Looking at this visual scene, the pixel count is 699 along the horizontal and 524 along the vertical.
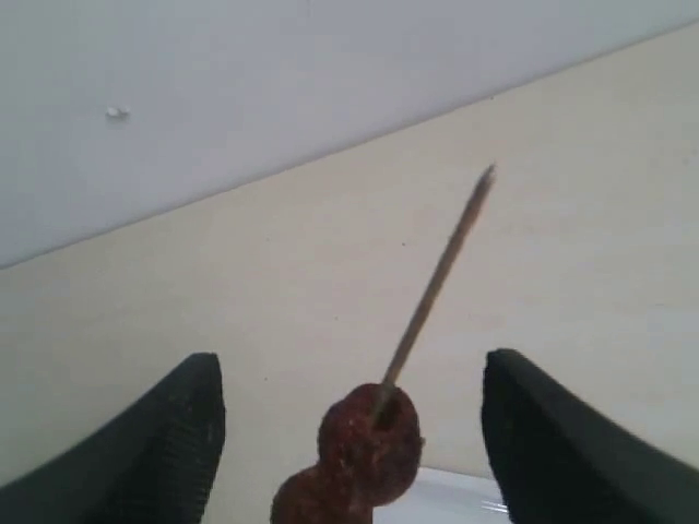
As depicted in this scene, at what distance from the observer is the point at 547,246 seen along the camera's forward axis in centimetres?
31.9

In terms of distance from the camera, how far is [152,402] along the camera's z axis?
9.3 cm

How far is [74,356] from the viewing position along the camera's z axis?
560 millimetres

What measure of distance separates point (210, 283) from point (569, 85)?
327mm

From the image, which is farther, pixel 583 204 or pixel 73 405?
pixel 73 405

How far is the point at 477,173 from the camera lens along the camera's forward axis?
0.363 meters

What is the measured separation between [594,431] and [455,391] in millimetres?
248

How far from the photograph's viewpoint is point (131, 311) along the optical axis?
0.532m

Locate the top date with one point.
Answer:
(370,438)

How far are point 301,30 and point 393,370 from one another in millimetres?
219

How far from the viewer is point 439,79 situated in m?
0.367

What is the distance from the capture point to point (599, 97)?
13.04 inches

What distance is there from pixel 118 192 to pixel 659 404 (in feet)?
1.555

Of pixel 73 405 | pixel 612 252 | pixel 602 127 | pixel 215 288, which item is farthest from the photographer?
pixel 73 405

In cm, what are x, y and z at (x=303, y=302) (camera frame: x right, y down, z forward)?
(-3.5, 4.8, 41.3)

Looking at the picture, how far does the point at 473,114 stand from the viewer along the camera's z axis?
0.381 metres

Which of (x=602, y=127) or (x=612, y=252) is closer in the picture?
(x=612, y=252)

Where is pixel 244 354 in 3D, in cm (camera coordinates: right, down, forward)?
(-8.3, 9.0, 42.9)
